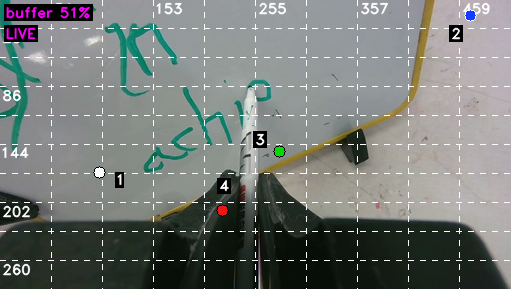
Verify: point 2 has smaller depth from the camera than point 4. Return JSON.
{"estimate": false}
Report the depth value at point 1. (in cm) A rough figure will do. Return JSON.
{"estimate_cm": 17}
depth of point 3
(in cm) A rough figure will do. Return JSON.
{"estimate_cm": 20}
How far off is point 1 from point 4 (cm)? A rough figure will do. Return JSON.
{"estimate_cm": 13}
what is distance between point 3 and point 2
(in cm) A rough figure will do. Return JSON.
{"estimate_cm": 24}
